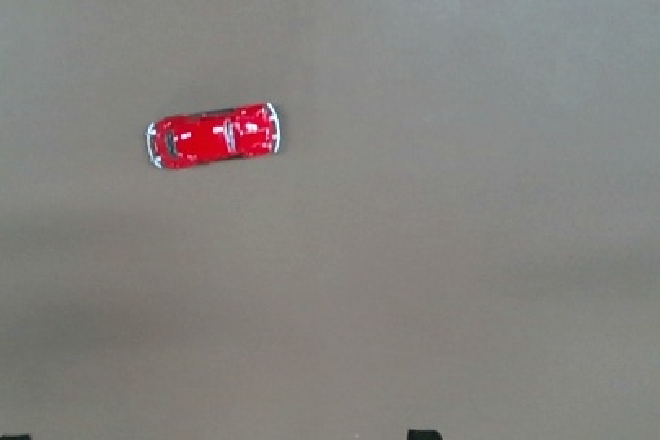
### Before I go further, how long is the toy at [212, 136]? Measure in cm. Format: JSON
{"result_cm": 11.8}

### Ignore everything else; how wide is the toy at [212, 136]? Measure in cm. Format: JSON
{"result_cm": 4.2}

